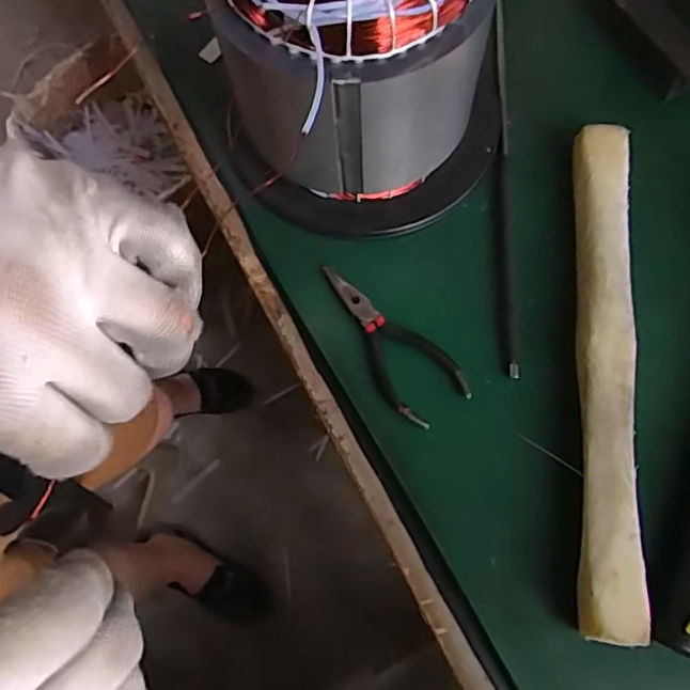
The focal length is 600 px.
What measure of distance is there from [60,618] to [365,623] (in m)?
0.995

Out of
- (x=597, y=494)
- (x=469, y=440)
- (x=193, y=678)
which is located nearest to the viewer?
(x=597, y=494)

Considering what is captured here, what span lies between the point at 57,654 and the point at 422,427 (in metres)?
0.257

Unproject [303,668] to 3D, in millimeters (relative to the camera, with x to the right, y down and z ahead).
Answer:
(-70, 550, 1021)

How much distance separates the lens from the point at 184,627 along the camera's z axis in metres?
1.045

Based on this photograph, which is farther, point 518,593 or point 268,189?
point 268,189

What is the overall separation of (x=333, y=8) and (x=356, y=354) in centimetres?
20.3

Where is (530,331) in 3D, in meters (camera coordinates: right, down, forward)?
(0.125, -0.009, 0.404)

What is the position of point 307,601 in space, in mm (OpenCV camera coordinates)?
(-68, 458, 1069)

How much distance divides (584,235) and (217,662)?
37.75 inches

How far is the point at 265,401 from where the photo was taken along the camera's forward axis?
1.209 metres

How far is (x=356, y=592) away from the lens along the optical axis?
1066 millimetres

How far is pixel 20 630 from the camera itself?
0.145 m

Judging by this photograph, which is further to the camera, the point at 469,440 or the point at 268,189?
the point at 268,189

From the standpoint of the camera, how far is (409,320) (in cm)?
40.6

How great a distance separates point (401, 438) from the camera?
377mm

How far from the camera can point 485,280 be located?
420 mm

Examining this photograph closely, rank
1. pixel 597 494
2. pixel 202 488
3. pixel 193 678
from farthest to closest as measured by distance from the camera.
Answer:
1. pixel 202 488
2. pixel 193 678
3. pixel 597 494

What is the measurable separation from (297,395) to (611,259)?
87.9 cm

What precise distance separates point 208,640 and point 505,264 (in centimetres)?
91.0

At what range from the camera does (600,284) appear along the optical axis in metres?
0.379

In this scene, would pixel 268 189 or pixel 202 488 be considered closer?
pixel 268 189

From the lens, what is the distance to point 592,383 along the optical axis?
35.9 cm
